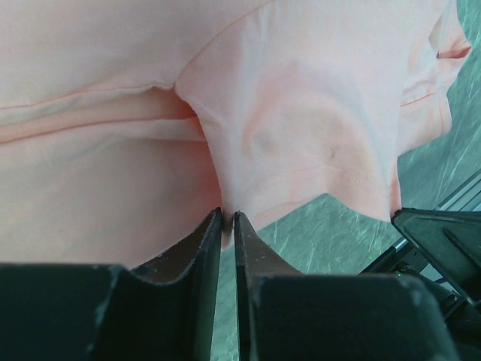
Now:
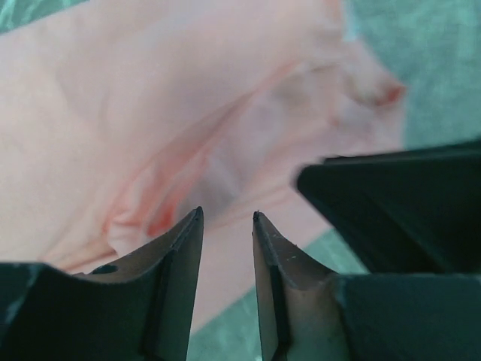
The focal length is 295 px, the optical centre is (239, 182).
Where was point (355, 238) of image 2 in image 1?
moved
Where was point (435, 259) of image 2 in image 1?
moved
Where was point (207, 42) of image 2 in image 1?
out of view
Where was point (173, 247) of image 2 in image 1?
on the gripper
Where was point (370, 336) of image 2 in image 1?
on the gripper
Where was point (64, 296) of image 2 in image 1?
on the gripper
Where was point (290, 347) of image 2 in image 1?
on the gripper
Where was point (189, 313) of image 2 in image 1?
on the gripper
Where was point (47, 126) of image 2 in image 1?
out of view
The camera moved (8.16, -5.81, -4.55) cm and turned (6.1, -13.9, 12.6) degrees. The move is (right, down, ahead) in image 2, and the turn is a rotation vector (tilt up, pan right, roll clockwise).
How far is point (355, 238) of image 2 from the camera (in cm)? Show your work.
Match in image 1: it moved, so can't triangulate
Estimated depth ≈ 13.1 cm
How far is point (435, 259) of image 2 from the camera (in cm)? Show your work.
Match in image 1: it moved, so can't triangulate
Estimated depth ≈ 10.8 cm
